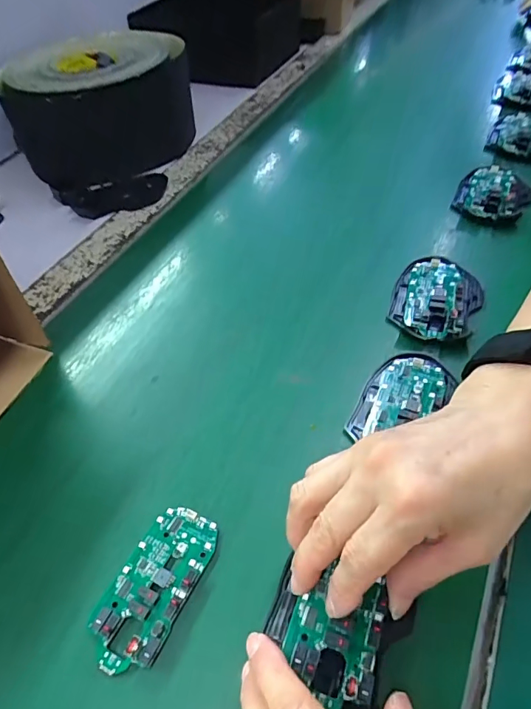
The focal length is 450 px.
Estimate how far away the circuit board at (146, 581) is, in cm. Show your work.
Edges: (194, 510), (104, 672)
Physical span ~ 11.1 cm
Span in pixels = sqrt((194 - 104)**2 + (672 - 510)**2) = 185 px
Distance = focal length * physical span / span in pixels = 450 * 11.1 / 185 = 27.0 cm
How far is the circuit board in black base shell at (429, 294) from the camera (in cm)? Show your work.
Edges: (402, 271), (480, 309)
Physical span ~ 7.8 cm
Span in pixels = sqrt((480 - 402)**2 + (309 - 271)**2) = 87 px
Distance = focal length * physical span / span in pixels = 450 * 7.8 / 87 = 40.3 cm
